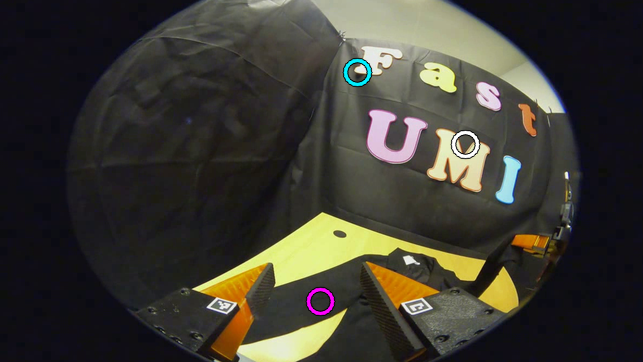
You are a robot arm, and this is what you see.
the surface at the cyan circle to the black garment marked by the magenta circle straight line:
1264 mm.
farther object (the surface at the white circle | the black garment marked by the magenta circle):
The surface at the white circle.
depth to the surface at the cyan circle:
883 mm.
